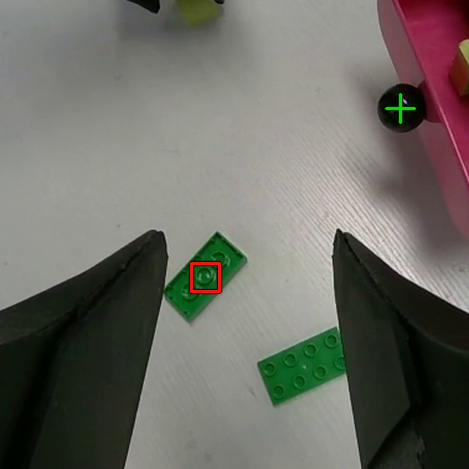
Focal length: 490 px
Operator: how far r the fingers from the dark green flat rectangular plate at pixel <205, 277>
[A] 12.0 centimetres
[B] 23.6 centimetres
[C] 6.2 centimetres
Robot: [B]
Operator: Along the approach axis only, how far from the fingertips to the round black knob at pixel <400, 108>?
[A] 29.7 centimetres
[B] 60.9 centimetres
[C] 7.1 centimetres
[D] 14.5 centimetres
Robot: [D]
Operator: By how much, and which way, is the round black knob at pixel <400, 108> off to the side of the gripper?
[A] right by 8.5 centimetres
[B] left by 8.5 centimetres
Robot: [A]
